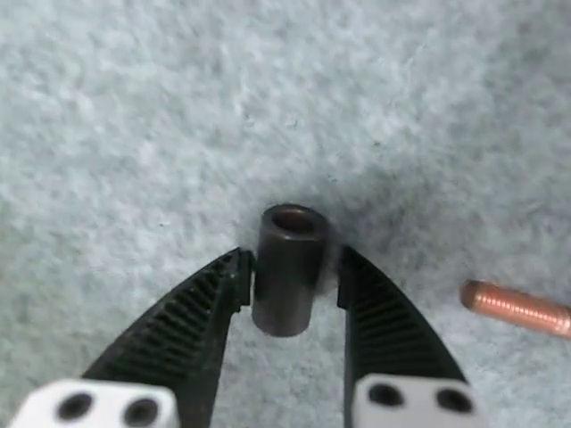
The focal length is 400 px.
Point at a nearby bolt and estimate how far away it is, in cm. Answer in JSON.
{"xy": [516, 307], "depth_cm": 12.5}
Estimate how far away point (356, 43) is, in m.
0.099
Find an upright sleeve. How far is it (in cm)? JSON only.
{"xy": [287, 267], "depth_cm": 11.6}
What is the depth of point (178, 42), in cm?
10.2
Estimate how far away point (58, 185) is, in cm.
12.2
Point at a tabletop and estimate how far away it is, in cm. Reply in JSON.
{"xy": [134, 107], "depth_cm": 11.0}
